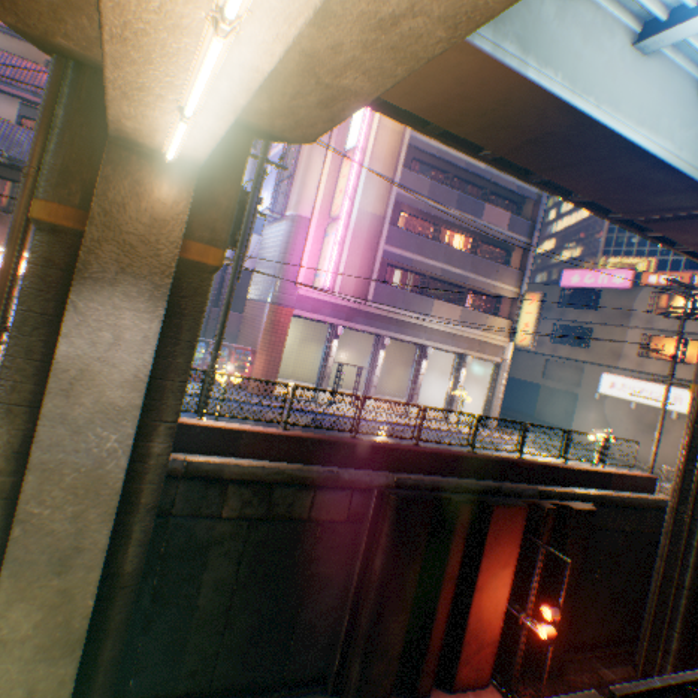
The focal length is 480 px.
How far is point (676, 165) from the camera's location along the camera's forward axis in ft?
24.4

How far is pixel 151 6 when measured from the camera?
375 centimetres

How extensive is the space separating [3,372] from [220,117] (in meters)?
5.82

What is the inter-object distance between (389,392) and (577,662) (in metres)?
19.7

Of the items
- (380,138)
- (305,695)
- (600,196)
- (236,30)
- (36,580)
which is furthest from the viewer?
(380,138)

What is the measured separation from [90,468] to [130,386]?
1542 millimetres

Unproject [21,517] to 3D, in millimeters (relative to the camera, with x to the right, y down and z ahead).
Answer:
(-5416, 2757, 8138)

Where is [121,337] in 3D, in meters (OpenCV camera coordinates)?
(-3.97, -0.24, 8.36)

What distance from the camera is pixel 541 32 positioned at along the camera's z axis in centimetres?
594

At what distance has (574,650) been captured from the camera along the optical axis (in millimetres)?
19159

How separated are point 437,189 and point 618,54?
65.8 ft

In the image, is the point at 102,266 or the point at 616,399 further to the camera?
the point at 616,399

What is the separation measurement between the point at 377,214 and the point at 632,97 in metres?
18.6

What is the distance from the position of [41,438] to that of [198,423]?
421 centimetres

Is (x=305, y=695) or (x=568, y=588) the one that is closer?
(x=305, y=695)

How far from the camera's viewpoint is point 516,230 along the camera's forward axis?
28850 millimetres

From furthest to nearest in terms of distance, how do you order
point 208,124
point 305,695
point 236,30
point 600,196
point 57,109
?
point 305,695 > point 600,196 > point 57,109 > point 208,124 > point 236,30

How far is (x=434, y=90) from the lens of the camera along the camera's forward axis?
265 inches

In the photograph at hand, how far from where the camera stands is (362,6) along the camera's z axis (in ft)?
13.4

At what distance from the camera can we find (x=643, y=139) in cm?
702

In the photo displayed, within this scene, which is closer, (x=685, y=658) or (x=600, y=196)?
(x=600, y=196)

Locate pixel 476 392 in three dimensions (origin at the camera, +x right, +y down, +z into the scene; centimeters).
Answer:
(826, 270, 3137)

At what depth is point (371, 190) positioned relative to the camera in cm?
2451
